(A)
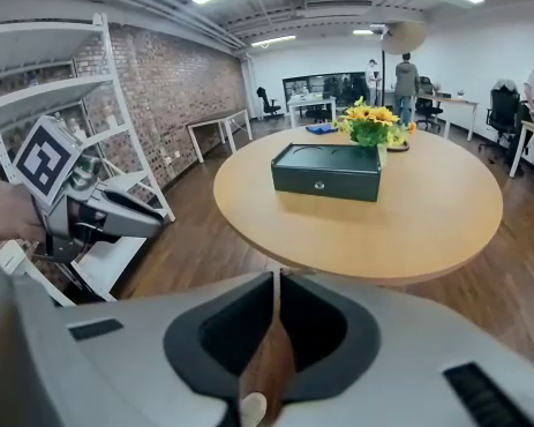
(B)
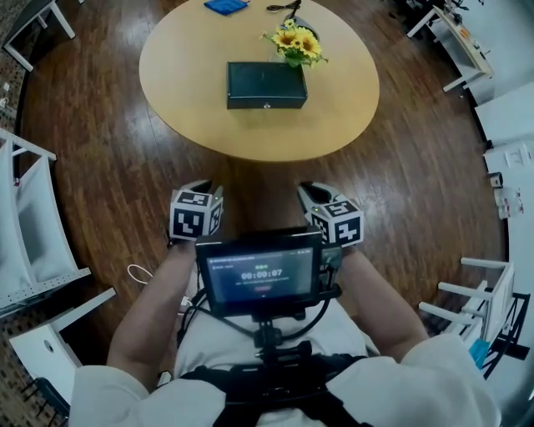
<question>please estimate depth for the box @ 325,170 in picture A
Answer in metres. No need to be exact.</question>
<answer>approx. 0.3 m</answer>
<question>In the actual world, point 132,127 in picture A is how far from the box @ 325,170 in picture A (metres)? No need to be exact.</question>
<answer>approx. 1.6 m</answer>
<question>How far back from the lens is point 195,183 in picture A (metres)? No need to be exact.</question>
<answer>approx. 2.4 m</answer>
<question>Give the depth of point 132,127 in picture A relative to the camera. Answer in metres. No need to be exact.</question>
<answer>approx. 1.1 m</answer>
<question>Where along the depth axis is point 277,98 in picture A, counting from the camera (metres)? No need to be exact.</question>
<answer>approx. 4.6 m</answer>
